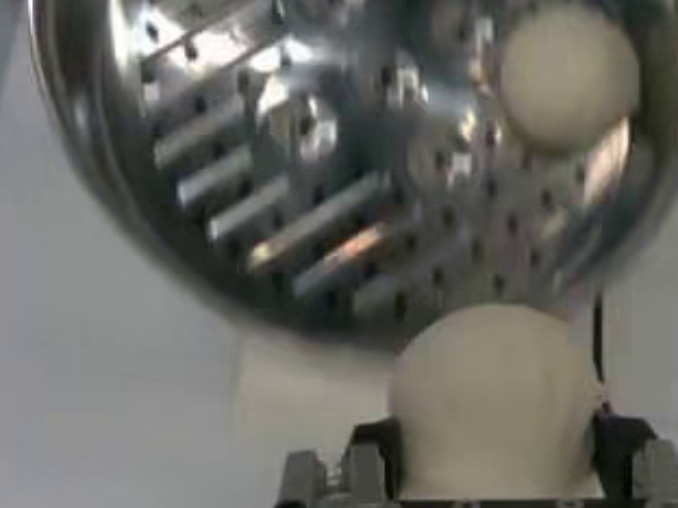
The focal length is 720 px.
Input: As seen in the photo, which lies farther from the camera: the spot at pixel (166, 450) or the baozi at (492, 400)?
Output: It's the spot at pixel (166, 450).
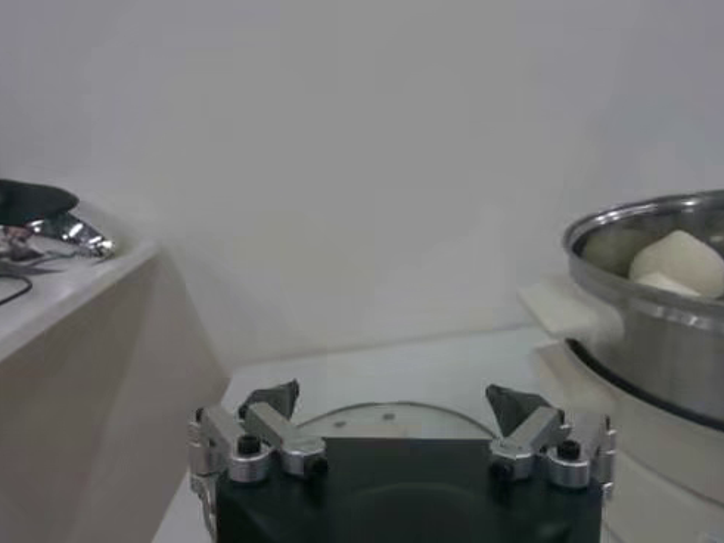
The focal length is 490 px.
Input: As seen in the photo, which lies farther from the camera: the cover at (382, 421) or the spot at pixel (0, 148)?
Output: It's the spot at pixel (0, 148).
